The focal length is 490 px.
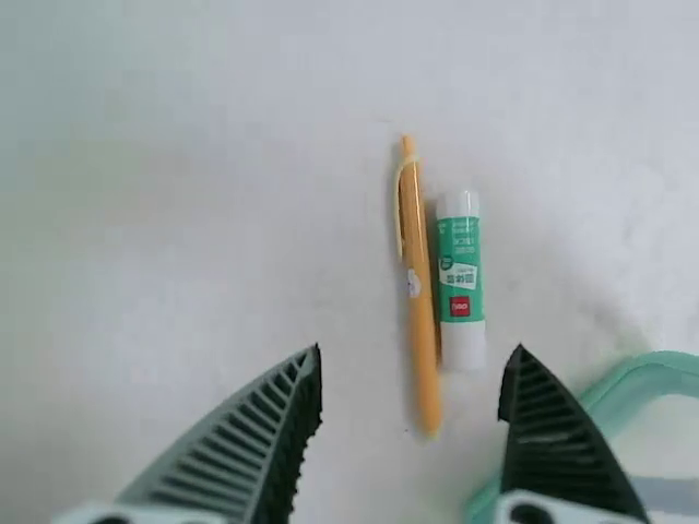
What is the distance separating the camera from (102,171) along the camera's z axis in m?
0.243

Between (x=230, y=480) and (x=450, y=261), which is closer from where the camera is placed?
(x=230, y=480)

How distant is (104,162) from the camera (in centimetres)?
24.3

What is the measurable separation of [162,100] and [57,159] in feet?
0.194

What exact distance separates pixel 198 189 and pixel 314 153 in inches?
2.34

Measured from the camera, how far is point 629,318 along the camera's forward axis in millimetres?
238

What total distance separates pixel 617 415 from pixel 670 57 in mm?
175

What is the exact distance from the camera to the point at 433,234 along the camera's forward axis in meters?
0.238

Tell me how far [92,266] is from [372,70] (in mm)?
168

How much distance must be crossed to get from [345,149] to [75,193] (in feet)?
0.440

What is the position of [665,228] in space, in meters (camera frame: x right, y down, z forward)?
(0.151, -0.018, 0.238)

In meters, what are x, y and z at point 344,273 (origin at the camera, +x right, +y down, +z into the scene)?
(-0.003, 0.004, 0.240)

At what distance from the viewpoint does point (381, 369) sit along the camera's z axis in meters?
0.239

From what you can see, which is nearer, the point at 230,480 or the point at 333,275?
the point at 230,480

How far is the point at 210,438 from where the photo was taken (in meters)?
0.092

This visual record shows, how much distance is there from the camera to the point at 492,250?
23.9cm

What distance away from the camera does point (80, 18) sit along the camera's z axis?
245 mm

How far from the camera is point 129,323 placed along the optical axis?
241 millimetres

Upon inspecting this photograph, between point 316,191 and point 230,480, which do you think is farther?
point 316,191

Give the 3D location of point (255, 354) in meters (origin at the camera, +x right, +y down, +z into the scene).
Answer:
(-0.047, 0.043, 0.240)

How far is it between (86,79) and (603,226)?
26.3 centimetres
